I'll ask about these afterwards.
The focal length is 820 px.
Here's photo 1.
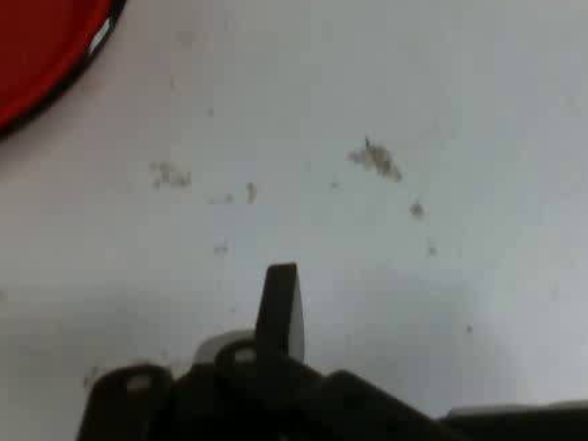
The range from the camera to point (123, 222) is 29 cm.
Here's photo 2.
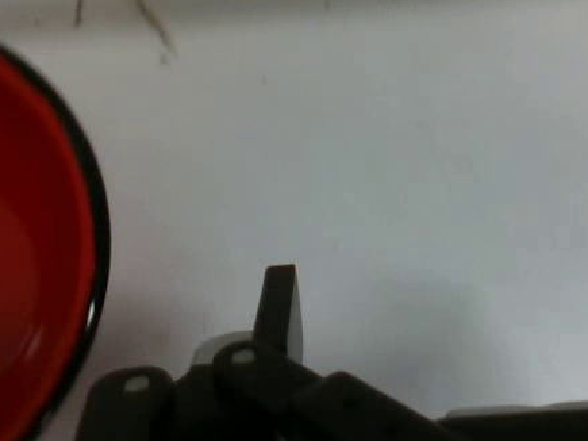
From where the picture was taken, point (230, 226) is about 28 cm away.
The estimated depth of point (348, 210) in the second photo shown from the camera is 28 cm.
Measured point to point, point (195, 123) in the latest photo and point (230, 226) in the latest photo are 4 cm apart.
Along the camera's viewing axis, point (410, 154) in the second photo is 28 cm out.
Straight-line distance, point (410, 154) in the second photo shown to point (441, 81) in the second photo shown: 3 cm.
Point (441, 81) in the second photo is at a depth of 29 cm.
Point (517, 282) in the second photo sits 27 cm from the camera.
